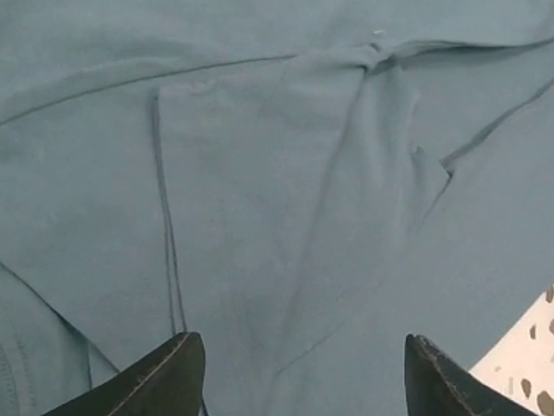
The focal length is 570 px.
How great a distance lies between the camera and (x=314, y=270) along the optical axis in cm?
29.9

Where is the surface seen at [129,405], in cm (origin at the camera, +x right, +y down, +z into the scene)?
(-2.4, 3.3, 9.5)

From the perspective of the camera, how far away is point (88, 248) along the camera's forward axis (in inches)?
10.17

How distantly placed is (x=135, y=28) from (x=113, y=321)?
0.461 feet

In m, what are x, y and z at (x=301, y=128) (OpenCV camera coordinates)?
(0.014, -0.043, 0.315)

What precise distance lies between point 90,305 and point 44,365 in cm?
3.0

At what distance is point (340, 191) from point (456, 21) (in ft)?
0.52

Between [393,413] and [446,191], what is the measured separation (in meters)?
0.14

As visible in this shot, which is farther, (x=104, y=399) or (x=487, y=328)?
(x=487, y=328)

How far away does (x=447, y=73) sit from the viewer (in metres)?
0.37

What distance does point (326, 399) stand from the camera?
0.29m

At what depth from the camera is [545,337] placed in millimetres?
360

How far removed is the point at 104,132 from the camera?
0.896ft

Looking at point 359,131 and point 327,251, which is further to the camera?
point 359,131

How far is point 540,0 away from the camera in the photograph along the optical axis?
42.8 centimetres

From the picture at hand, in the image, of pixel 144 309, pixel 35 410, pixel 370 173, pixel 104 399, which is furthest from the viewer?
pixel 370 173

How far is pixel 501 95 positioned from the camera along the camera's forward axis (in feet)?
1.28

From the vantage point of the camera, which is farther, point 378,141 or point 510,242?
point 510,242

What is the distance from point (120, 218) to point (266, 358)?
9.5 cm

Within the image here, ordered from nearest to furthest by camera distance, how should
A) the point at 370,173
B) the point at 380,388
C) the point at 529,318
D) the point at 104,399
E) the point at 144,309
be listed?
the point at 104,399
the point at 144,309
the point at 380,388
the point at 370,173
the point at 529,318

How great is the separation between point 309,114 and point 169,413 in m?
0.23

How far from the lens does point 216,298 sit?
0.904ft

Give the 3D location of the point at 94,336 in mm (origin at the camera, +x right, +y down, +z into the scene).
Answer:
(-78, 56, 251)
